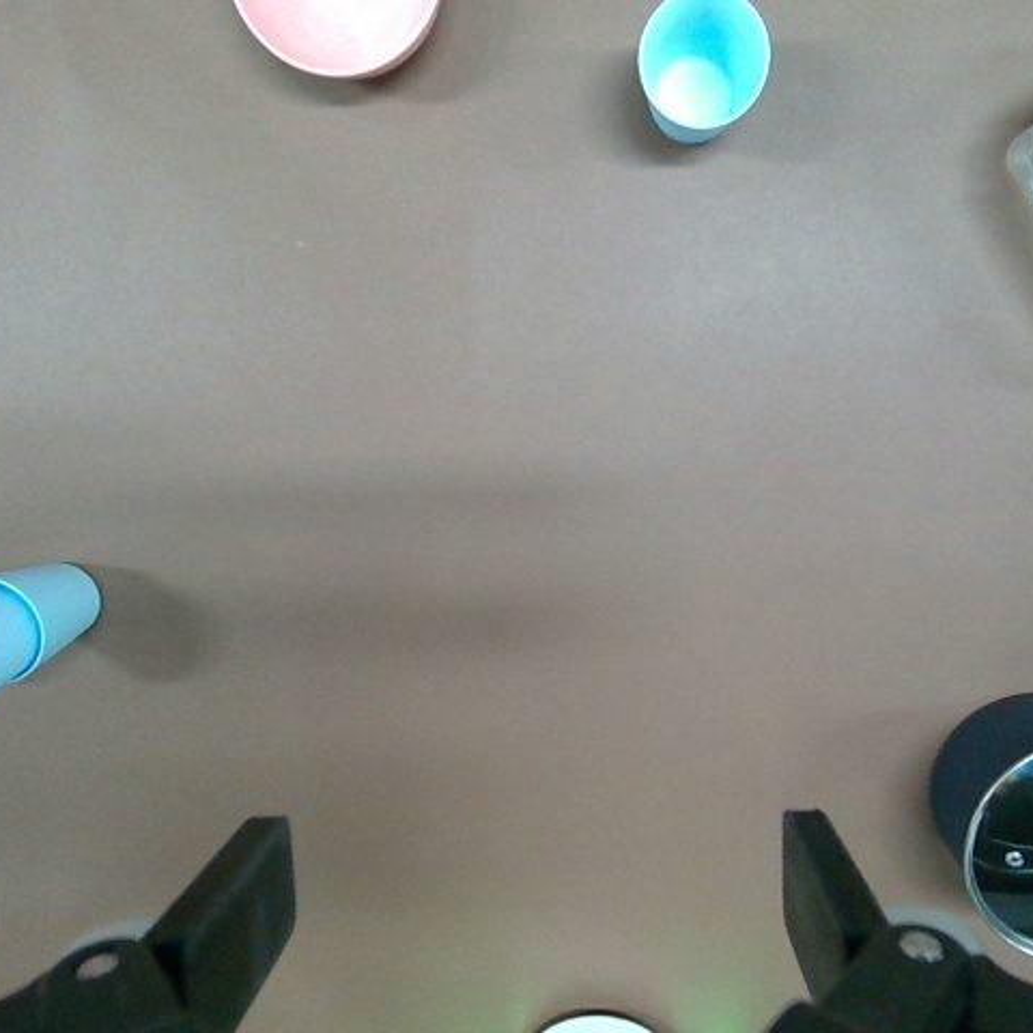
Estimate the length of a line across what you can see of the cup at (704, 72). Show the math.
Actual size ~ 7.8 cm
Edge pixels: (640, 72), (767, 72)
Apparent size = 767 - 640 = 127 px
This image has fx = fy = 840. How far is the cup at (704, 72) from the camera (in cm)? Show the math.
Depth = focal length * actual size / apparent size = 840 * 7.8 / 127 = 51.6 cm
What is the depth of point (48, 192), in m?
0.583
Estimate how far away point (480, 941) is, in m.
0.688
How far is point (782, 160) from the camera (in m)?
0.560
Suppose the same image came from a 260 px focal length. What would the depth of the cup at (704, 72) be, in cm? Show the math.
Depth = focal length * actual size / apparent size = 260 * 7.8 / 127 = 16.0 cm
